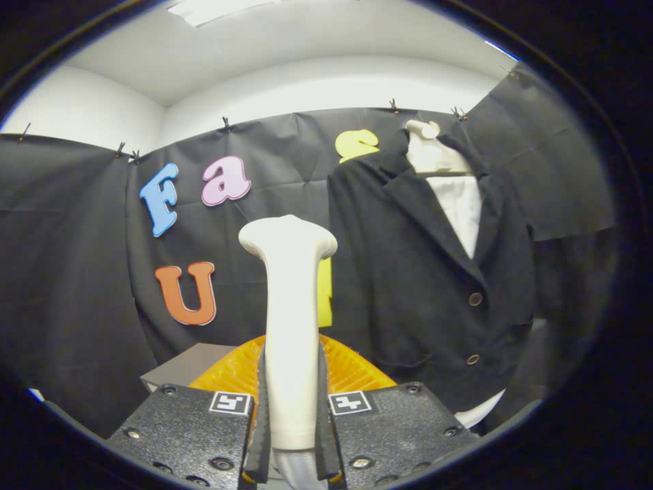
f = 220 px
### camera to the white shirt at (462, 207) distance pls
31.5 cm.

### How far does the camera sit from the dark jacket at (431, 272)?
28.4 cm.

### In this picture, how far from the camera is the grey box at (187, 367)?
39.5 cm.

